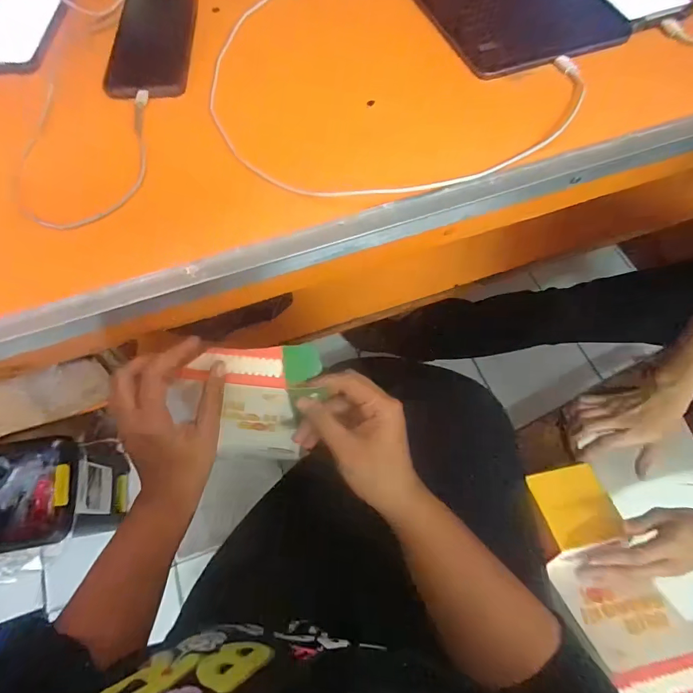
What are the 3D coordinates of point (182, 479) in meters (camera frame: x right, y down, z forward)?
(-0.134, 0.106, 0.322)

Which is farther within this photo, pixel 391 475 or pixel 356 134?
pixel 356 134

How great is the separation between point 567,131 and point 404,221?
0.39 meters

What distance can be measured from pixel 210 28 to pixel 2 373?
1.328 ft

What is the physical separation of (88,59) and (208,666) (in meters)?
0.58

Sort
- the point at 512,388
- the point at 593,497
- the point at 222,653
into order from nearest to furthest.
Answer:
the point at 222,653, the point at 593,497, the point at 512,388

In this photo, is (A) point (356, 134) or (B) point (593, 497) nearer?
(A) point (356, 134)

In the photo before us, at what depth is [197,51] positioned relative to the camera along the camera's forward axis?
0.40m

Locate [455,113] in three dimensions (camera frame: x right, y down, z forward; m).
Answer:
(0.102, -0.227, 0.394)

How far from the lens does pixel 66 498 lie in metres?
0.70

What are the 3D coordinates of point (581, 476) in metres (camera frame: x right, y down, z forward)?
(0.298, 0.165, 0.566)

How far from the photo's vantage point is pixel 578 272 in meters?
1.05

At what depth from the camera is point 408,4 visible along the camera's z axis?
0.44 m

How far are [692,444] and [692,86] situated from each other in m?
0.47

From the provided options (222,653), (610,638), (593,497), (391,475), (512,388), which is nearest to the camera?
(222,653)

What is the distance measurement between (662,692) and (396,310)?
675 millimetres

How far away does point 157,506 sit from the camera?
315mm

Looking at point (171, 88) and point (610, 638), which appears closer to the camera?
point (171, 88)

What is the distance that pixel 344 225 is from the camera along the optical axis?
12.51 inches

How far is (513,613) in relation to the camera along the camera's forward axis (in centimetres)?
31.7

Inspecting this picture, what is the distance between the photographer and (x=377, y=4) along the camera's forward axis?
436 millimetres

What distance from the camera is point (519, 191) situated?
0.35m

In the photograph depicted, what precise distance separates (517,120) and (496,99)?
0.03 meters
